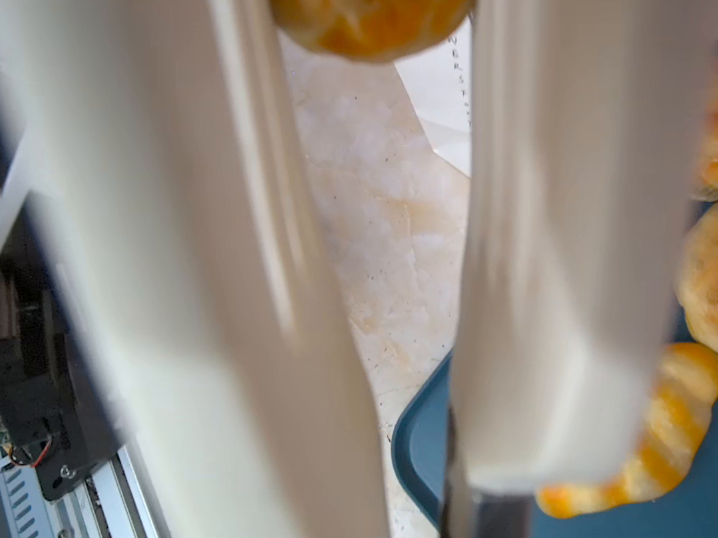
(1) From this vantage point, how far off is the spot at (701,282), in inches? Format: JSON
Solution: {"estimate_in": 9.6}
(2) From this vantage point, how far off is the spot at (693,284), in inches? Format: JSON
Solution: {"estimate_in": 9.6}
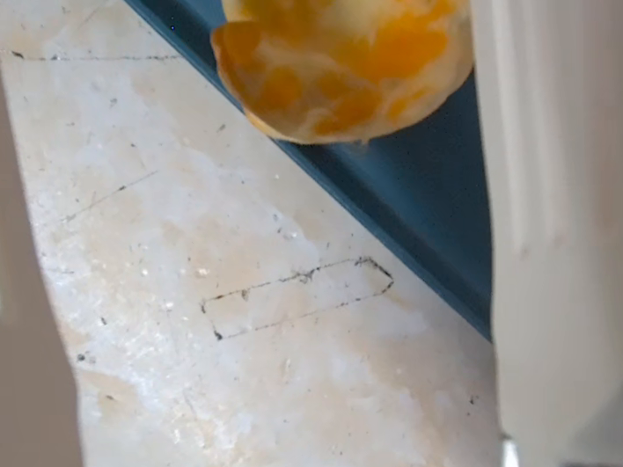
(3) From this vantage point, how far off is the spot at (371,187), in inches? Format: JSON
Solution: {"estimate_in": 6.7}
(4) From this vantage point, how far off is the spot at (383,153), in inches? Format: JSON
Solution: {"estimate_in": 6.6}
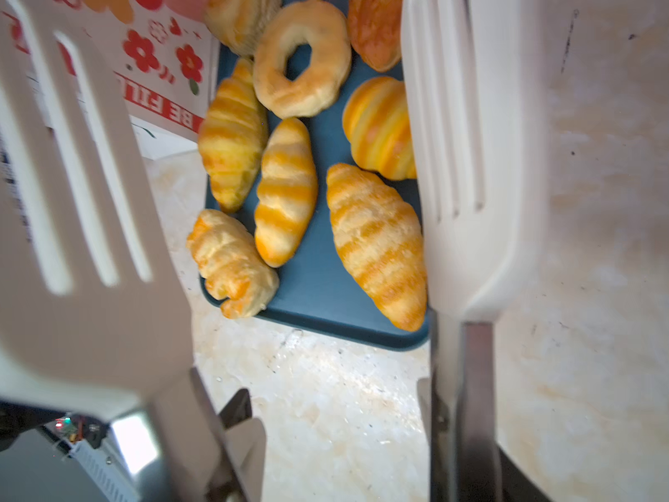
(5) From this vantage point, how far off is the spot at (667,205), in inches? Format: JSON
Solution: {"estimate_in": 6.8}
(6) From this vantage point, how far off is the spot at (62,422), in inches? Format: JSON
Solution: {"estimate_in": 18.1}
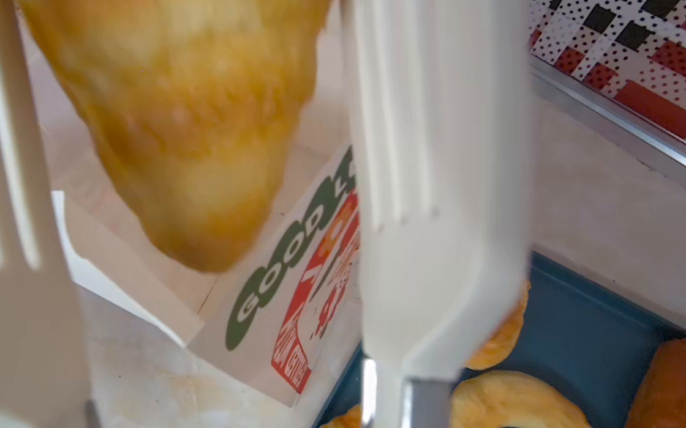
(7) From this vantage point, how far off is the spot at (519,384), in inches? Format: JSON
Solution: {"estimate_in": 12.1}
(8) From this vantage point, how far off is the spot at (590,384), in inches? Format: JSON
Solution: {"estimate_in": 13.4}
